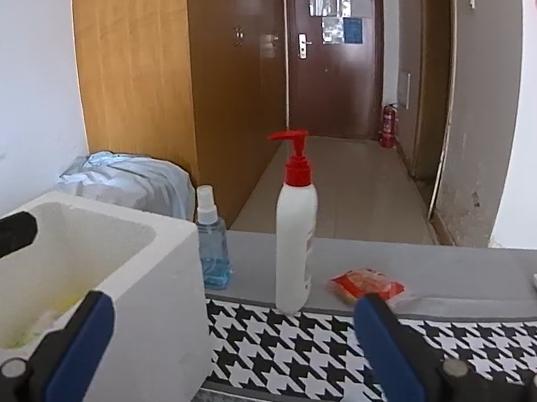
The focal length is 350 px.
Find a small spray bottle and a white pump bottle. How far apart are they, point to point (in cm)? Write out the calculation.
Small spray bottle: at (212, 246), depth ≈ 41.4 cm
White pump bottle: at (294, 234), depth ≈ 34.0 cm
Gap in the image plane ≈ 8.6 cm
Depth gap = 41.4 - 34.0 = 7.4 cm
Straight-line distance = √(gap in the image plane² + depth gap²) = √(8.6² + 7.4²) = 11.3 cm
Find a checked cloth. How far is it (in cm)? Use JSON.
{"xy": [277, 355], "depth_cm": 32.7}
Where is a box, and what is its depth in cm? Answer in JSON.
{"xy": [140, 315], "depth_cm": 19.7}
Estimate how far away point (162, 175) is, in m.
1.413
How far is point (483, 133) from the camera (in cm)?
124.1
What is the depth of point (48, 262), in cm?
30.5
